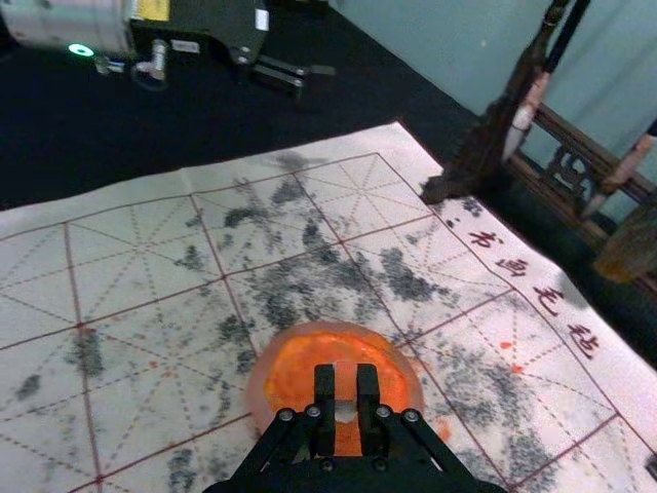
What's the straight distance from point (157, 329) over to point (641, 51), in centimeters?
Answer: About 43.8 cm
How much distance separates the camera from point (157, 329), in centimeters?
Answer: About 26.7 cm
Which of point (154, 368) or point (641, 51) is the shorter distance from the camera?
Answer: Point (154, 368)
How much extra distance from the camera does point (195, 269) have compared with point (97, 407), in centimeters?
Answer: About 7.0 cm
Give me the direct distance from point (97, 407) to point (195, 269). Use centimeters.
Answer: About 10.9 cm
